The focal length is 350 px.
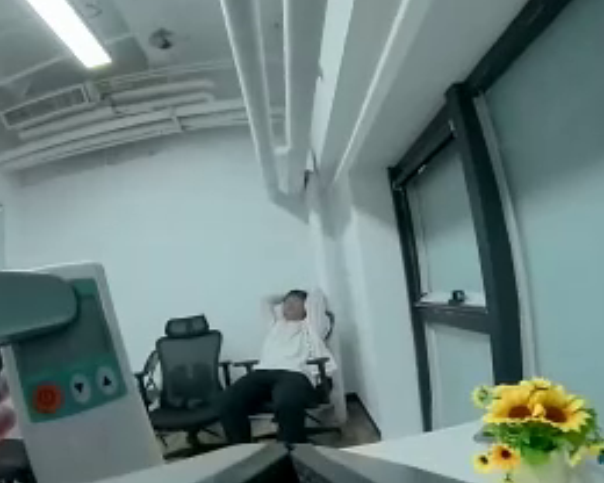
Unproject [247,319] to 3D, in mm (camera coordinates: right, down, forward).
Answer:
(-500, 709, 3101)

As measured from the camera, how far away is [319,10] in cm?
104.0

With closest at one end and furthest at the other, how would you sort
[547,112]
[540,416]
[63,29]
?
[540,416]
[547,112]
[63,29]

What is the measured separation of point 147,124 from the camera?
2953 mm

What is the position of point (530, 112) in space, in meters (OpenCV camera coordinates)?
(0.709, -0.413, 0.956)

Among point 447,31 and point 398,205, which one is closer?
point 447,31

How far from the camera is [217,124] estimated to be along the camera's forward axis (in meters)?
3.069

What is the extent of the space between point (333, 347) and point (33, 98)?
3252mm

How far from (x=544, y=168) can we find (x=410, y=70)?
54.1 centimetres

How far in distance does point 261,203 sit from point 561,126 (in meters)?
2.651

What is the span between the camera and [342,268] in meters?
2.859

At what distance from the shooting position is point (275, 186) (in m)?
2.948

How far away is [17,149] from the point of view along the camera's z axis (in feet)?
9.090

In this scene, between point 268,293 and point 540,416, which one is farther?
point 268,293

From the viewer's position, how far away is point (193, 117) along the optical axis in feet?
9.774

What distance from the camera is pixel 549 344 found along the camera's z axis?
989 mm

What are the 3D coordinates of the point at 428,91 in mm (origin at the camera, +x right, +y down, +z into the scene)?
(484, -582, 1262)

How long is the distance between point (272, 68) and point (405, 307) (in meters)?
2.335

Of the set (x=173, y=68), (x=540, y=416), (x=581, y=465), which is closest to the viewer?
(x=540, y=416)

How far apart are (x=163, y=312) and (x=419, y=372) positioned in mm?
2291

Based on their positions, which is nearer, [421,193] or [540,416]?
[540,416]

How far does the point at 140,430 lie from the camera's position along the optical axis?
14.5 cm

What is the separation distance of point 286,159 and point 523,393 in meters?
2.299
